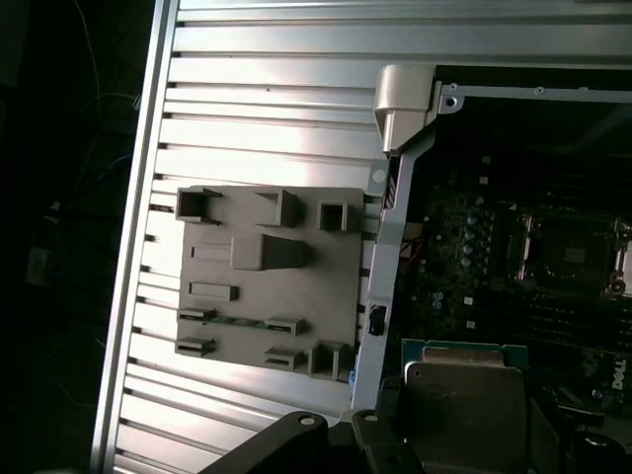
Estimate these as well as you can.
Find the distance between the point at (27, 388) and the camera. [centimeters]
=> Maybe 138.4 centimeters.
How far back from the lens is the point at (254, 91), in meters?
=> 0.353 meters.
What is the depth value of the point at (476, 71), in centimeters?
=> 20.7 centimeters, roughly.
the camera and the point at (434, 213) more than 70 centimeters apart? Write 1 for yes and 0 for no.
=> 0
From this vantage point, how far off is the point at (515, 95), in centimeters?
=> Depth: 20.1 centimeters.
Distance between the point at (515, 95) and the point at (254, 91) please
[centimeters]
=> Estimated: 22.9 centimeters.
